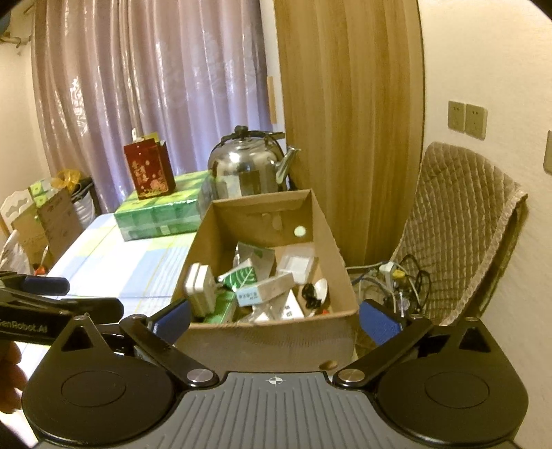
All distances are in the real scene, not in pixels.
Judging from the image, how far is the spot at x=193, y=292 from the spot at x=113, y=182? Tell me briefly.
Best guess: 171.3 cm.
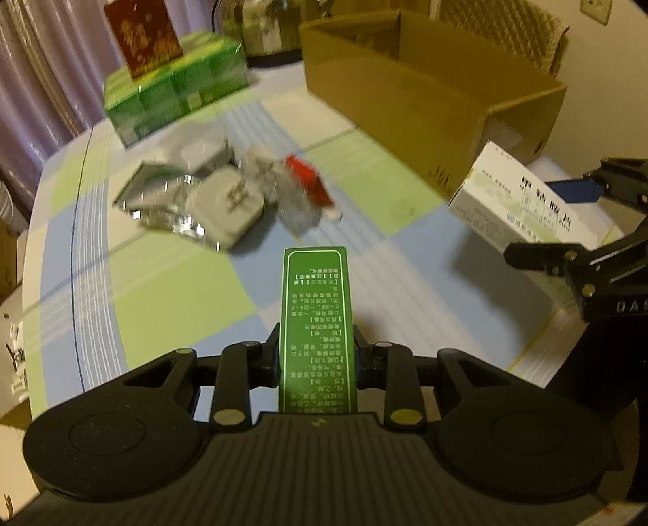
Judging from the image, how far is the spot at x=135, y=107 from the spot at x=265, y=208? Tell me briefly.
Best guess: 32.8 cm.
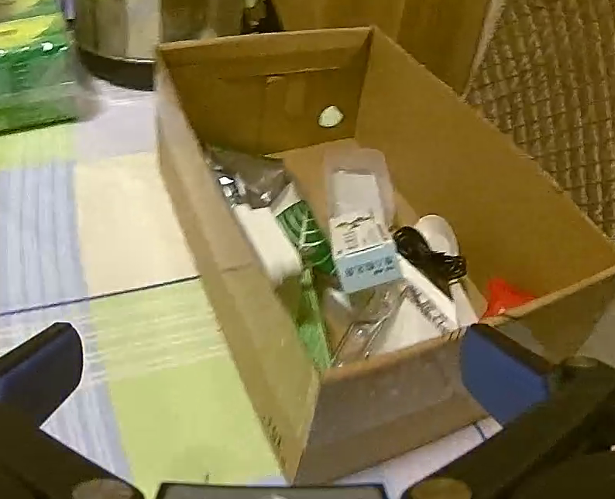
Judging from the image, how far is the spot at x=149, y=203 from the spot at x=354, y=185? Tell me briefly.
Best guess: 19.0 cm.
